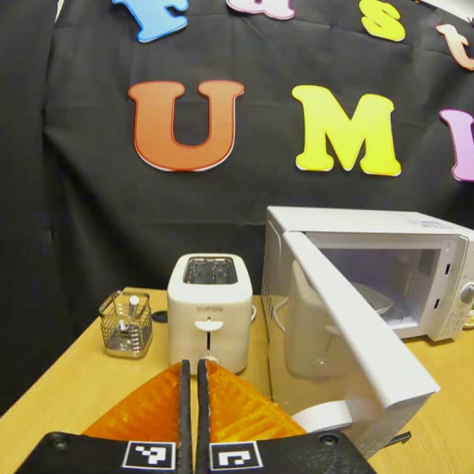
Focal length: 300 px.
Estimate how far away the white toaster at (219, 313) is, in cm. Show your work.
True span ≈ 11.7 cm
Endpoints: (168, 313), (255, 313)
Apparent span = 255 − 168 = 87 px
Depth = focal length × true span ÷ apparent span = 300 × 11.7 ÷ 87 = 40.3 cm
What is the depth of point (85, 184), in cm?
72.9
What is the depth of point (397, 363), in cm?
10.5
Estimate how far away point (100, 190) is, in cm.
73.5
